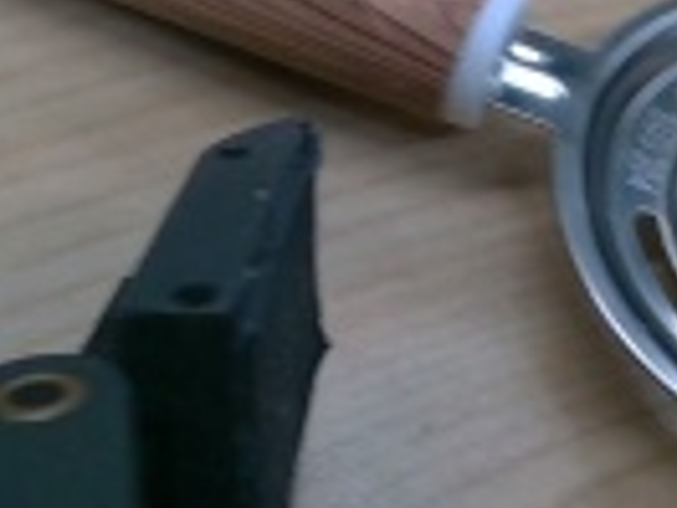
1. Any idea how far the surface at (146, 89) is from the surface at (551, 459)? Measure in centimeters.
around 6.8 centimeters
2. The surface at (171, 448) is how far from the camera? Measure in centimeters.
around 7.6 centimeters
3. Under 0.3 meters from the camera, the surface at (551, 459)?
yep
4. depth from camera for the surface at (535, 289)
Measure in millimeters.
around 133 millimeters
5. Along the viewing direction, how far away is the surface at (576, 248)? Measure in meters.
around 0.122 meters
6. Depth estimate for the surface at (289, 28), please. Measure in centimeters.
around 13.3 centimeters
